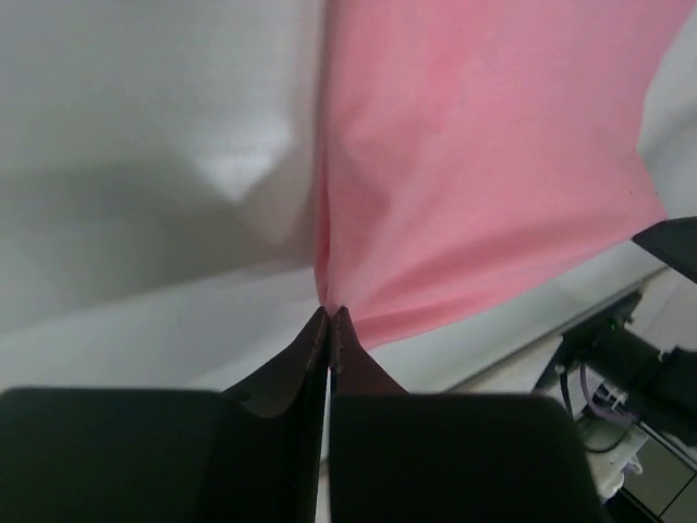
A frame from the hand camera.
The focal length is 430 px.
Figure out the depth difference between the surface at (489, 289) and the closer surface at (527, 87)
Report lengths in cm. roughly 4.3 cm
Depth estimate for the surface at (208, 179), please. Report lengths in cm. roughly 12.9 cm
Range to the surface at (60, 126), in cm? roughly 10.0 cm
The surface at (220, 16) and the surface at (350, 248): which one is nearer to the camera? the surface at (220, 16)
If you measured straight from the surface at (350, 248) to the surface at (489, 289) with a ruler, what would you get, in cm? roughly 10.0 cm
